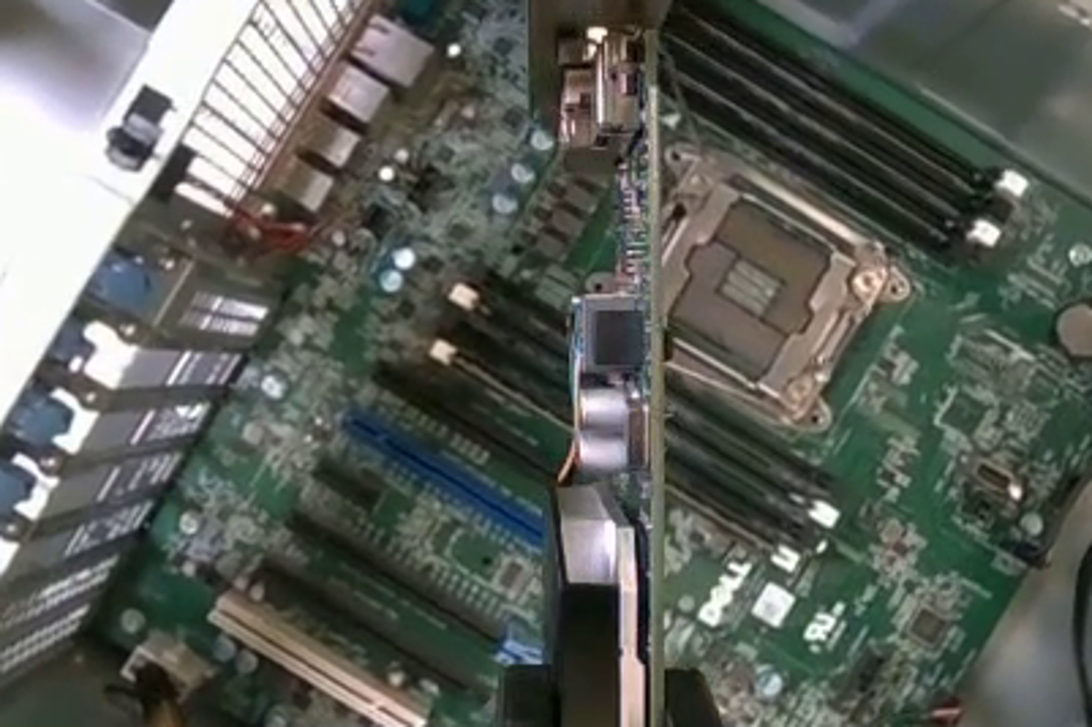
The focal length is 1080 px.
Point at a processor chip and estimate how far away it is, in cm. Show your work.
Location: (777, 279)
Endpoints: (714, 382), (804, 193)
Apparent size = sqrt((804 - 714)^2 + (382 - 193)^2) = 209 px
Physical size: about 7.6 cm
Depth = focal length * physical size / apparent size = 1080 * 7.6 / 209 = 39.3 cm
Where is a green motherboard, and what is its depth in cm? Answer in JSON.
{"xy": [358, 502], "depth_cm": 38.7}
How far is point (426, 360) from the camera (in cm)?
38.9
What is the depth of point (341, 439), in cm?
39.0
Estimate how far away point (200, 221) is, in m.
0.32
